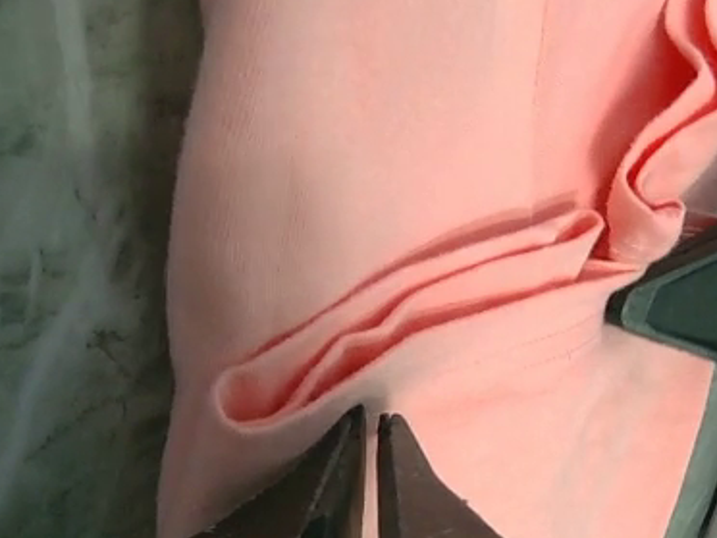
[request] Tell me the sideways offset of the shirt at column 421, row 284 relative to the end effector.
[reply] right: 1.0 cm
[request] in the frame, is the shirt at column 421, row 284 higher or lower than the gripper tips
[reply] higher
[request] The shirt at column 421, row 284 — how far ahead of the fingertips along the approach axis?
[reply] 1.4 cm
